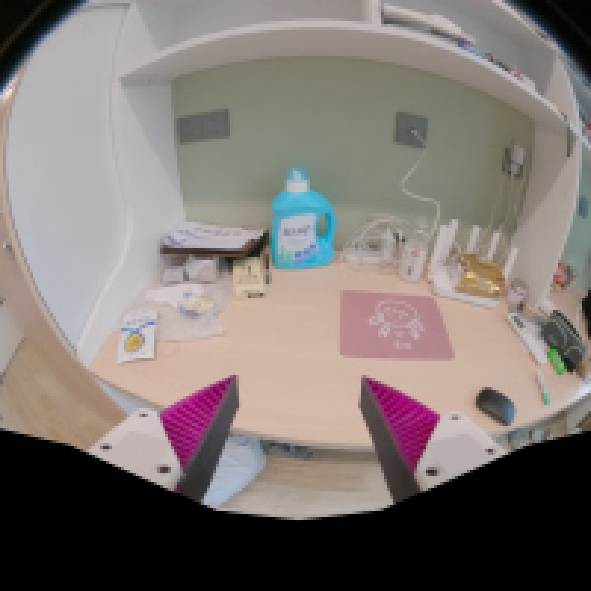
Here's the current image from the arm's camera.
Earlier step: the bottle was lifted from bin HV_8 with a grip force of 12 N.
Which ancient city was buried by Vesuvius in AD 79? Pompeii
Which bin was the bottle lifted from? Bin HV_8
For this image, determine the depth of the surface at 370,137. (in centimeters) 58.4 centimeters
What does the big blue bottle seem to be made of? It seems to be made of plastic.
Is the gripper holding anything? No, it's empty.
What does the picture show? A gripper's two jaws face a cluttered desk with a blue bottle, a pad, papers, cables and other small items under a white shelf.
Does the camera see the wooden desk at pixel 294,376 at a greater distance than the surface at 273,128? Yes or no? No
